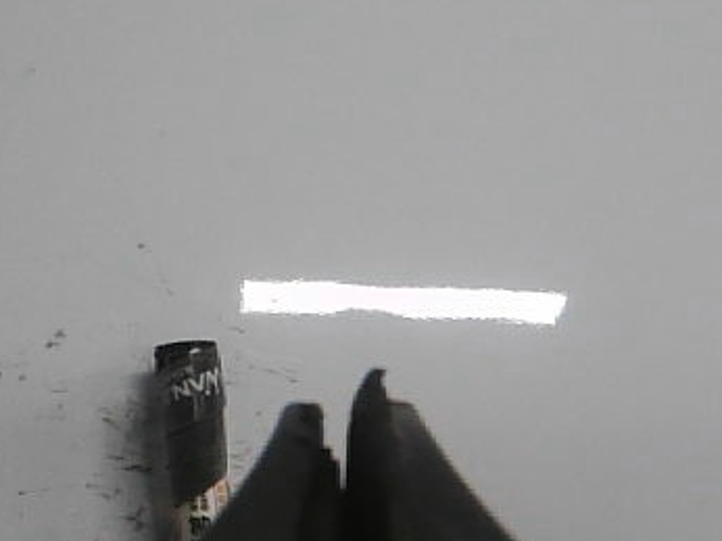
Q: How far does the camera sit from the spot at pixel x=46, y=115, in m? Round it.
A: 0.34 meters.
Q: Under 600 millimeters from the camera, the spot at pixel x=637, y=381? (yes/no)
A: Yes.
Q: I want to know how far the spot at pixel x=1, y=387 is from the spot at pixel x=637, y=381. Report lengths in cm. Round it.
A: 22 centimeters.
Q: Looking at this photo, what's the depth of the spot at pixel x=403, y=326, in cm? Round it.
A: 36 centimeters.
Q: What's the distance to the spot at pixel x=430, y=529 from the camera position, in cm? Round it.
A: 9 centimeters.
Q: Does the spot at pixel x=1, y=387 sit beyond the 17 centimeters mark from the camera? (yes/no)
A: Yes.
